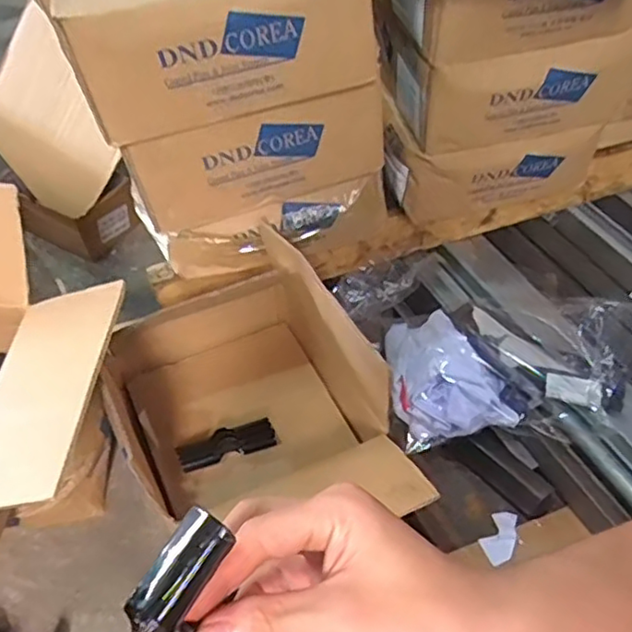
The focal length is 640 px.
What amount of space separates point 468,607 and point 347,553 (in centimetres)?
5.7

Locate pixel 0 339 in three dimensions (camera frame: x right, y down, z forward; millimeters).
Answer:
(-388, 31, 813)

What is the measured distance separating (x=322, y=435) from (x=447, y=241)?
41.8 centimetres

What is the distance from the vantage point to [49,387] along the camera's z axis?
65.1 cm

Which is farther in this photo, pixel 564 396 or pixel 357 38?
pixel 564 396

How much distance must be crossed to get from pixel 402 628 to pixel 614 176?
3.520ft

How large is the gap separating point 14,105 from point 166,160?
23.19 inches

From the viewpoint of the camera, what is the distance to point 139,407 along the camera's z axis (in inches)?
36.90

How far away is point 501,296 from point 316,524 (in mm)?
783

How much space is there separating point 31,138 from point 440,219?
2.362 feet

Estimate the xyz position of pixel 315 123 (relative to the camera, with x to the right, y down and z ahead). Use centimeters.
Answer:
(0.0, -22.4, 77.5)

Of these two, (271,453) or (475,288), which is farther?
(475,288)

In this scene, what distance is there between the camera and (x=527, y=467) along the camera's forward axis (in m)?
0.875

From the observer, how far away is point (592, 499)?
837 millimetres

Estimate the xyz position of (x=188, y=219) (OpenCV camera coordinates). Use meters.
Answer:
(-0.157, -0.118, 0.821)

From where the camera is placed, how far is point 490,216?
1.092m

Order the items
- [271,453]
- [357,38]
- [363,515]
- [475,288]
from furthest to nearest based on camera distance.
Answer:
[475,288] → [271,453] → [357,38] → [363,515]

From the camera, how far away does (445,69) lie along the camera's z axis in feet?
2.655

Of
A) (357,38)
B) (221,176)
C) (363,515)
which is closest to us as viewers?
(363,515)

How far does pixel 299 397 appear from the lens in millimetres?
917

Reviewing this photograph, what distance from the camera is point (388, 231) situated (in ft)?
3.332

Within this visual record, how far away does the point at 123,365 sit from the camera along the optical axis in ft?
3.084

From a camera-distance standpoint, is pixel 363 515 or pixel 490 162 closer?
pixel 363 515
